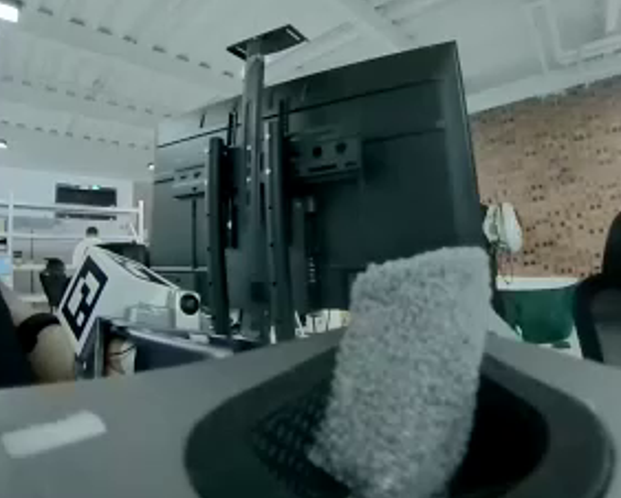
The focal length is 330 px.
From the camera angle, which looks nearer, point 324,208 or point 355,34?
point 324,208

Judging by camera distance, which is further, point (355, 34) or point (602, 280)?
point (355, 34)

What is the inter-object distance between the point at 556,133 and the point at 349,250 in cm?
317.3

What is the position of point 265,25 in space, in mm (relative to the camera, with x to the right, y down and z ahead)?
(-465, -1754, 2361)

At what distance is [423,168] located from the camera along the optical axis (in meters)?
0.784

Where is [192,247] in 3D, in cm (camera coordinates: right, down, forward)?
(-39.9, 0.5, 117.7)

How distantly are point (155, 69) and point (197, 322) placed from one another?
3221 millimetres

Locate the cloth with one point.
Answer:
[412,366]

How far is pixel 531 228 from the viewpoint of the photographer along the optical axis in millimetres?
2969

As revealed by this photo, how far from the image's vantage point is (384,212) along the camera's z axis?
0.838 m

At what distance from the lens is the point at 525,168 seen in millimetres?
2930

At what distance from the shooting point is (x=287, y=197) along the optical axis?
87.6cm

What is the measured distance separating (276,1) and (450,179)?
217.7cm

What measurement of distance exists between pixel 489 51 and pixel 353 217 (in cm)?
297.1

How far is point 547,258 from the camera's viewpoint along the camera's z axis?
2898 millimetres

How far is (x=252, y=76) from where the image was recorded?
921mm

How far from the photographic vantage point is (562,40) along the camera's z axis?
209.1 centimetres

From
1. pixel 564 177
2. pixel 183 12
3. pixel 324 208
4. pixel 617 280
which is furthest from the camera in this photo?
pixel 564 177
